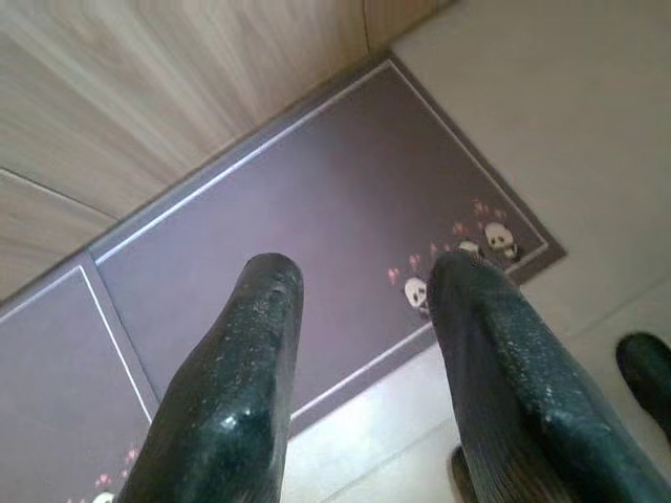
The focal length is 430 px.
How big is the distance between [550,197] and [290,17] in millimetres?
461

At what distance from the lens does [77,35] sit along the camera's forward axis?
17.07 inches

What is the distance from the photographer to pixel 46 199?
1.957 feet

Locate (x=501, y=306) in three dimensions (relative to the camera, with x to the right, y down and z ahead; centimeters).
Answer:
(2.6, 0.9, 6.8)

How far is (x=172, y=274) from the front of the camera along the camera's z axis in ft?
2.353

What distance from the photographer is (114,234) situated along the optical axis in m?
0.747

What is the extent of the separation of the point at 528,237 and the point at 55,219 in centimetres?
71.7

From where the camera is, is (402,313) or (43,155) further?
(402,313)

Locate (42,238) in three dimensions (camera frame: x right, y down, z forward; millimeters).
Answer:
(-463, -19, 664)

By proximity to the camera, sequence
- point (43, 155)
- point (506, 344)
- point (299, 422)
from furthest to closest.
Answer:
1. point (299, 422)
2. point (43, 155)
3. point (506, 344)

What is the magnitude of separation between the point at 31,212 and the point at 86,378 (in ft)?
0.938

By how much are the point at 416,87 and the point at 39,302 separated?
752 millimetres

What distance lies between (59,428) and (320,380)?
43.9 cm

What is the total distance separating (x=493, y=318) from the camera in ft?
0.216

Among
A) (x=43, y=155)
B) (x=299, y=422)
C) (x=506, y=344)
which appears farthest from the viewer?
(x=299, y=422)

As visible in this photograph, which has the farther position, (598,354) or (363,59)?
(363,59)

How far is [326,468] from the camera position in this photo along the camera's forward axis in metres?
0.620

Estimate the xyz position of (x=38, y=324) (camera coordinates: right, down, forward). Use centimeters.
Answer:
(-52.0, 12.8, 73.5)

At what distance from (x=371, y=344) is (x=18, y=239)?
550 mm

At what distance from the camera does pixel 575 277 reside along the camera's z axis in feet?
2.061

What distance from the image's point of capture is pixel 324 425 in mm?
634

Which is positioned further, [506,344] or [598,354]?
[598,354]

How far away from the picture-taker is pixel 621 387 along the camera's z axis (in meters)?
0.593
